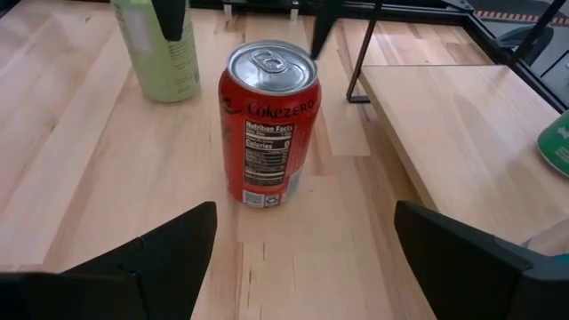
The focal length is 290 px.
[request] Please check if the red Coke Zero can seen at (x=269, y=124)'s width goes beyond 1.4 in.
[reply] yep
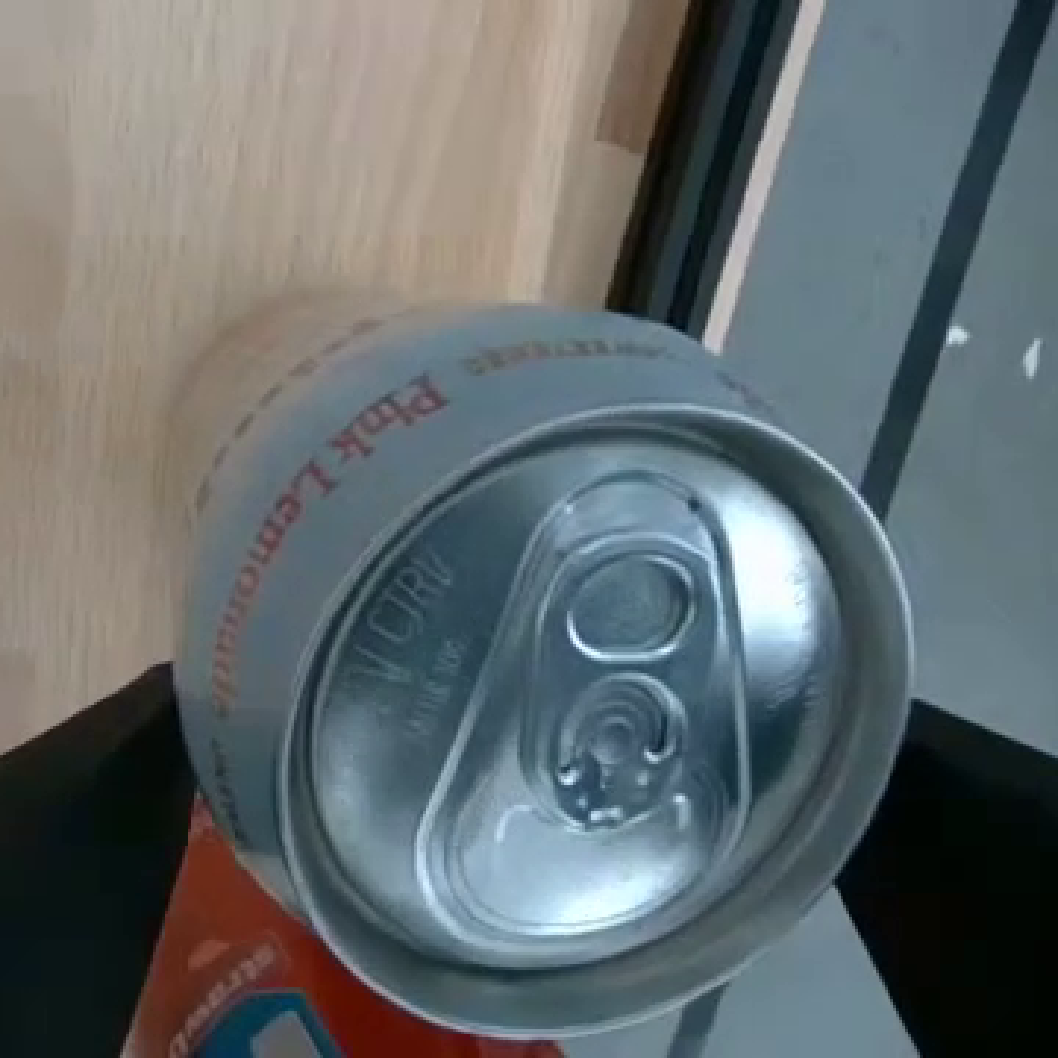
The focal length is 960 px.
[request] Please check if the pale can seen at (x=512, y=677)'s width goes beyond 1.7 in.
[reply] yep
